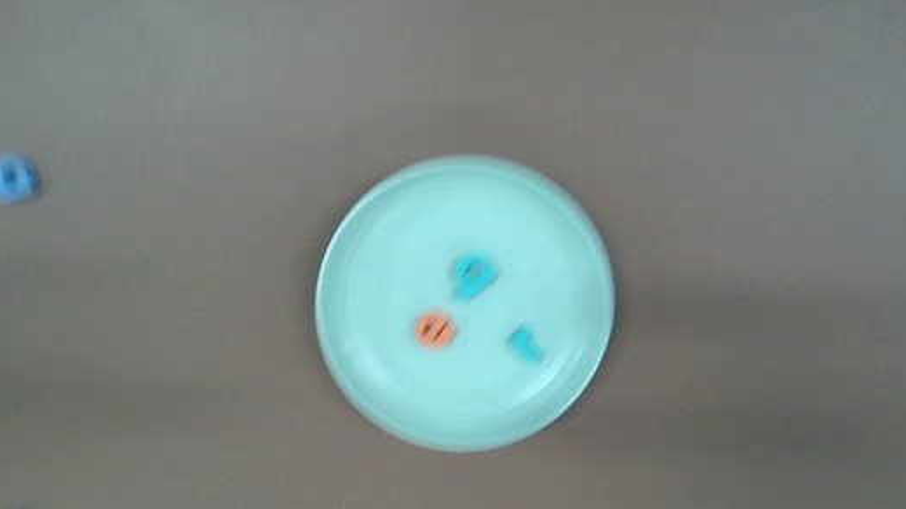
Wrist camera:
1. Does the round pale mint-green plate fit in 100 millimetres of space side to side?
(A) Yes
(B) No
B
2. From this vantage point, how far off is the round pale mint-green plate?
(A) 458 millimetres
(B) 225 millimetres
A
